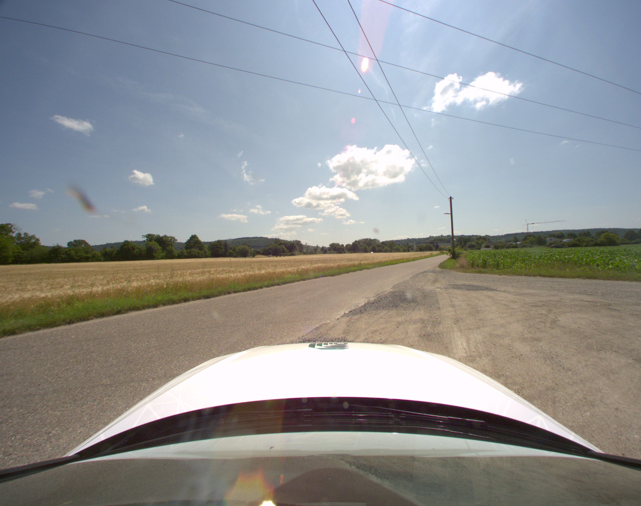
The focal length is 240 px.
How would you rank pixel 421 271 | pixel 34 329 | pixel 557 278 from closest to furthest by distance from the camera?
pixel 34 329, pixel 557 278, pixel 421 271

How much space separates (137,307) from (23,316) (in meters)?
2.49

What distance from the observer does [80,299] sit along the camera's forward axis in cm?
676

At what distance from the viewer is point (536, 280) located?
33.4 feet

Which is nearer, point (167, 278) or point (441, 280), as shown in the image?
point (167, 278)

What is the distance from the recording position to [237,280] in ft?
35.9

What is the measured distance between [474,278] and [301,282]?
8.40m

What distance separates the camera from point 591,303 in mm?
6194

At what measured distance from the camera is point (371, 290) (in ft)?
29.6

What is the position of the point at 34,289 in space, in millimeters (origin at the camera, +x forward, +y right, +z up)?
(7411, -8974, -1153)

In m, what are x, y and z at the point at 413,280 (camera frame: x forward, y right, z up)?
(11.63, 4.29, -1.37)

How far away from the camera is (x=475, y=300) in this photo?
22.3 ft

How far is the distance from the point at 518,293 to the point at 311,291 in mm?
6774

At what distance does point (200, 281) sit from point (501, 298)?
10.5 metres

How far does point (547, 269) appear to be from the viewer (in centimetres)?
1235

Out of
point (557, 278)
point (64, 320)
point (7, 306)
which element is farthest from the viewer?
point (557, 278)

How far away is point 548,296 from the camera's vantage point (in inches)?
280

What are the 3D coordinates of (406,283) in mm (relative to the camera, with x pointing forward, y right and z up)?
(10573, 3577, -1381)

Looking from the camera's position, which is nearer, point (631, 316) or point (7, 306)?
point (631, 316)

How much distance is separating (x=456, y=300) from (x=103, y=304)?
30.9ft

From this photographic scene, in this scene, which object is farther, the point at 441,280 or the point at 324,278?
the point at 324,278

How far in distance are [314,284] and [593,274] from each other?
11806 mm

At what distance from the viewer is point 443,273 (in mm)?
14655
